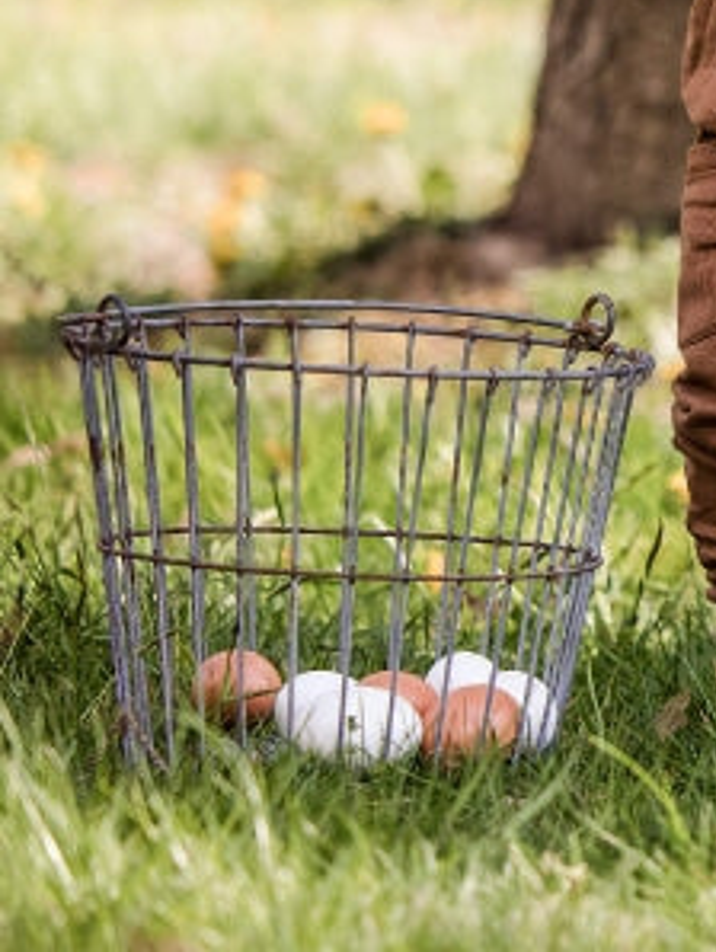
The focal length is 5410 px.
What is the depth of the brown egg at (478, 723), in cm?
463.5
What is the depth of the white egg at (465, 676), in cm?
483.6
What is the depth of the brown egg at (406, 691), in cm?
471.9
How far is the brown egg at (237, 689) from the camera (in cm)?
474.1
